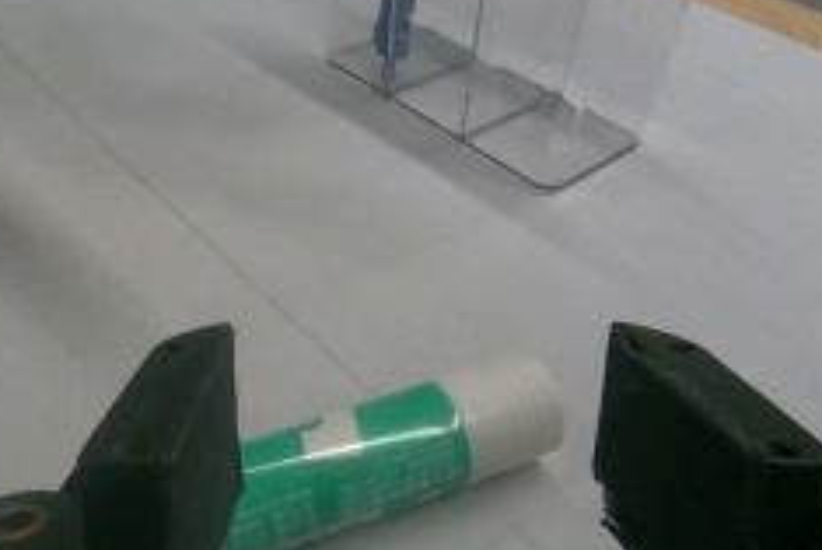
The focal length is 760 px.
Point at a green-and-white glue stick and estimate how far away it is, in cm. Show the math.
Pixel: (351, 467)
Edges: (361, 404), (399, 510)
Size in the image = sqrt((399 - 361)^2 + (510 - 404)^2) = 113 px
Physical size: about 2.4 cm
Distance from the camera = focal length * physical size / size in the image = 760 * 2.4 / 113 = 16.1 cm
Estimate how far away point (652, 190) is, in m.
0.27
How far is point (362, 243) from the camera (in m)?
0.24
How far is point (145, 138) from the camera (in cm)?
28.3
